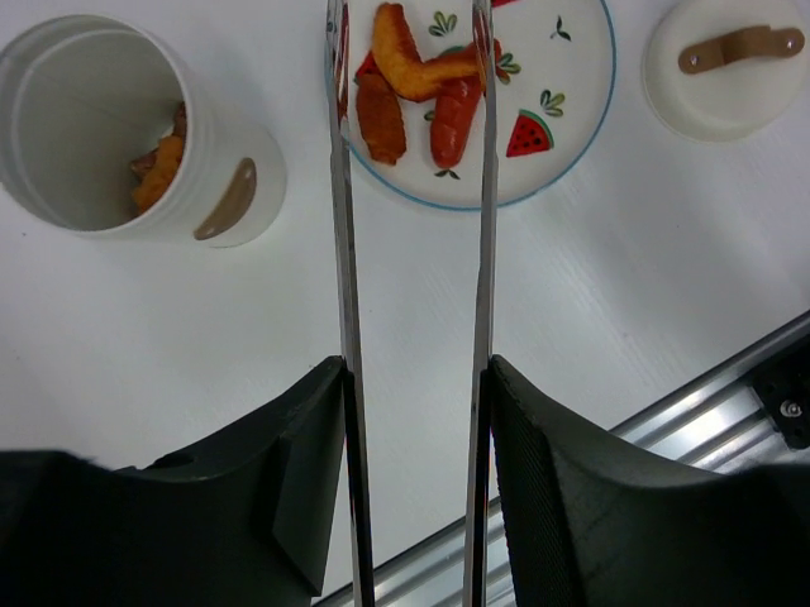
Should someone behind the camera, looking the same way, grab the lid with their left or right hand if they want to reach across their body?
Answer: left
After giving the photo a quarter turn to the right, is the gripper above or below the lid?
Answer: above
